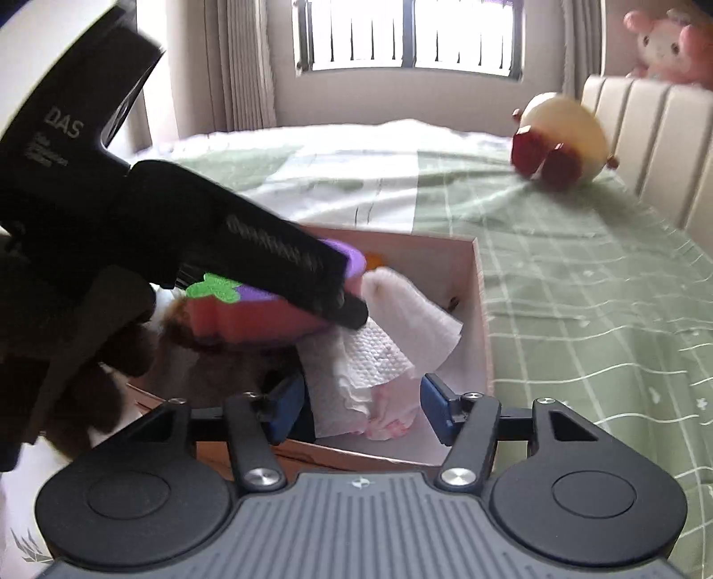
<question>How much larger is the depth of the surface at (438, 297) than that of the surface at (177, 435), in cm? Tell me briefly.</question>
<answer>My estimate is 24 cm.</answer>
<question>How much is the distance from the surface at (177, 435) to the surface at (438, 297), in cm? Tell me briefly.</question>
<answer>Somewhere around 26 cm.</answer>
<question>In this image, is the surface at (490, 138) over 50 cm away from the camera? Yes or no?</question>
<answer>Yes.</answer>
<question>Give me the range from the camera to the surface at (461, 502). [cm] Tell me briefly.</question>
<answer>Roughly 5 cm.</answer>
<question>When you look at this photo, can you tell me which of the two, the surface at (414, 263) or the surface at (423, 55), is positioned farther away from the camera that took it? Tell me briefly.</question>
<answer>The surface at (423, 55) is more distant.</answer>
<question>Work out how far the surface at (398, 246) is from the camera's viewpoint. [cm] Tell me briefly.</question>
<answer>About 28 cm from the camera.</answer>
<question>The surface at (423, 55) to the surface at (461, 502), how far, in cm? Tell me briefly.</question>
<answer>Looks like 217 cm.</answer>
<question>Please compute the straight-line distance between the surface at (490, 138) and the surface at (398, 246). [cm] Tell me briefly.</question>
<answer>~93 cm</answer>
